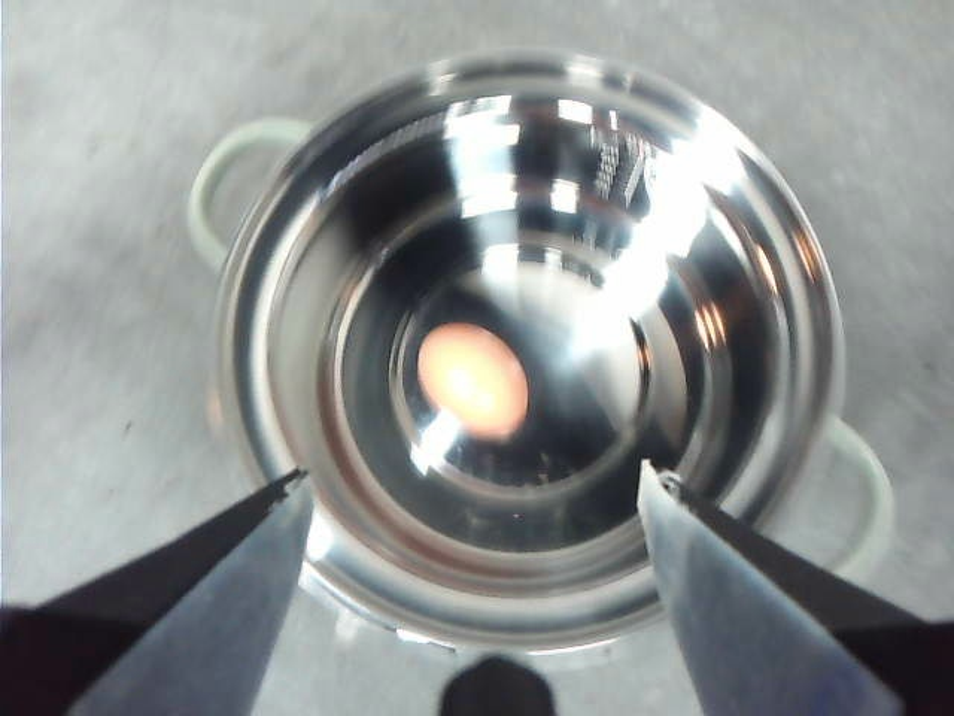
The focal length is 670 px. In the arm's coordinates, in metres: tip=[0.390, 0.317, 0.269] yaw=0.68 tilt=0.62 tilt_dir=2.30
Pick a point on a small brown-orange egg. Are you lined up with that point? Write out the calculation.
Small brown-orange egg: pixel (471, 376)
Going straight down, the gripper lands at: (499, 510)
Error right in the picture ≈ -0.015 m
Error up in the picture ≈ 0.067 m
Picture right, in the arm's axes = (cos(yaw), sin(yaw)) = (cos(0.68), sin(0.68)) = (0.778, 0.629)
Picture up, in the arm's axes = (-sin(yaw), cos(yaw)) = (-0.629, 0.778)
Move = error right × picture right + error up × picture up = -0.015 × (0.778, 0.629) + 0.067 × (-0.629, 0.778) = (-0.054, 0.043) m
Target = tip + move = (0.390, 0.317) + (-0.054, 0.043) = (0.336, 0.360) m
Distance to move = √((-0.054)² + 0.043²) = 0.069 m
Lined up (within 0.02 m)? 0.069 ≥ 0.02, so no
